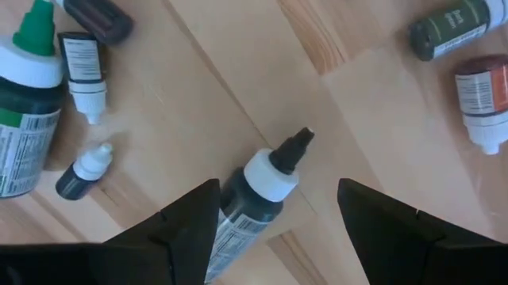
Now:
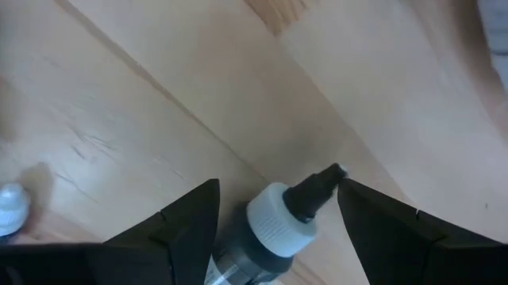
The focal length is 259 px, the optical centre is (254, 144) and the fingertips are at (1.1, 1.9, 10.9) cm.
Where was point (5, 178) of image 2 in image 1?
[102, 138]
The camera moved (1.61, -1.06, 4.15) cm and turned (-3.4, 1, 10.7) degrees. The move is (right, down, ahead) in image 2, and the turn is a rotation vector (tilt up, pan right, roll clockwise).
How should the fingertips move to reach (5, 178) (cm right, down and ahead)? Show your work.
Same point in image 1: (102, 138)
Lens distortion: small
Corrected for the turn = (102, 138) rotated by (3.4, -1, -10.7) degrees = (96, 152)
Parallax in x = 96 - 5 = 91 px
Pixels from centre = 96 - 254 = -158 px
Depth = (focal length × move right - pixels from centre × move ahead) / parallax = (259 × 1.61 - (-158) × 4.15) / 91 = (416.99 - (-655.7)) / 91 = 1072.69 / 91 = 11.8 cm
Right of the camera ≈ -11.5 cm
Down from the camera ≈ 1.6 cm
From the fingertips = (right, down, depth) - fingertips = (-11.5, 1.6, 11.8) - (1.1, 1.9, 10.9) = (-12.6, -0.3, 0.9) cm
If I closed now, would that point be between the fingertips? no
